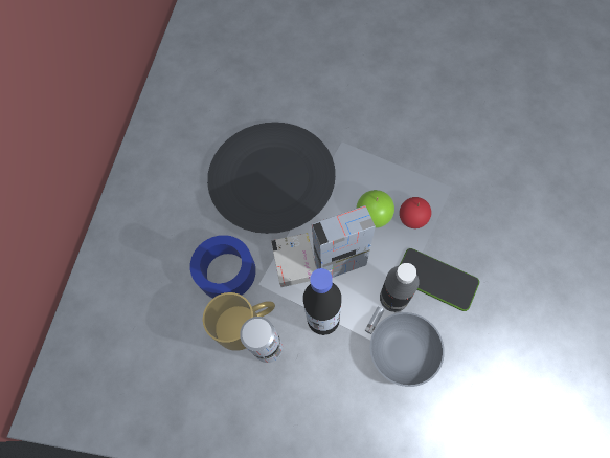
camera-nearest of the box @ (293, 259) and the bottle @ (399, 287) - the bottle
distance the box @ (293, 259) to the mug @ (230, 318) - 0.158 m
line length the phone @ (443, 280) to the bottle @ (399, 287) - 0.156 m
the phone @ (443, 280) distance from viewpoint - 0.805 m
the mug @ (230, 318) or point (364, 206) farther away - the mug @ (230, 318)
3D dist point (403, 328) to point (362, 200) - 0.247 m
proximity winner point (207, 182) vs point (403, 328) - point (403, 328)
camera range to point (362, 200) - 0.828 m
